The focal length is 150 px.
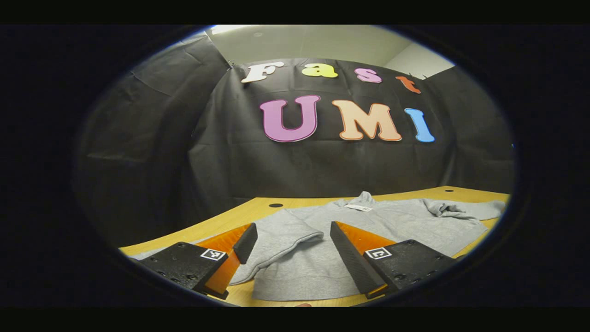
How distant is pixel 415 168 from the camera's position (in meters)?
0.58

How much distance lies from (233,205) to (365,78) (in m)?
1.12

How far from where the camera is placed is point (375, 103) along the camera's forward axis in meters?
0.65

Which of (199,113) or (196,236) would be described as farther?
(199,113)

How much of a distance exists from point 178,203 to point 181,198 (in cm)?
3.9

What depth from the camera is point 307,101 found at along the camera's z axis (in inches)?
25.43

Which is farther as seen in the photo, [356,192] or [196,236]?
[356,192]

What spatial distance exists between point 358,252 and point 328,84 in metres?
0.84

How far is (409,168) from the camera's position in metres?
0.59

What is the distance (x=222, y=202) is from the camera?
65.6 cm

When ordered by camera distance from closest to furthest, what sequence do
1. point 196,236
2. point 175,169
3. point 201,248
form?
point 201,248 → point 196,236 → point 175,169

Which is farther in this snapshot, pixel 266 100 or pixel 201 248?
pixel 266 100

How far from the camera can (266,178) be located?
65.5 centimetres

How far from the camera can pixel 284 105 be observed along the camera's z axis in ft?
2.15

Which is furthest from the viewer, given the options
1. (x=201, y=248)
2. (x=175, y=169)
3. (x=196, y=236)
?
(x=175, y=169)

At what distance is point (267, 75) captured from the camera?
0.68m

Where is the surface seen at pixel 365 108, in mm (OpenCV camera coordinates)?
(370, -362, 648)

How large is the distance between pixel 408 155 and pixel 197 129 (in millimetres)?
1132

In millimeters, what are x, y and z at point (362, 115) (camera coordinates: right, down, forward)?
(339, -307, 636)

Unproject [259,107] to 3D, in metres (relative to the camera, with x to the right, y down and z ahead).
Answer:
(-0.177, -0.351, 0.662)

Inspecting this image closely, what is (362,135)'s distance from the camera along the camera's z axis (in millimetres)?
636

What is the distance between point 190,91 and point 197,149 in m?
0.38

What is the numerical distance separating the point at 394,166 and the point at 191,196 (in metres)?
1.06
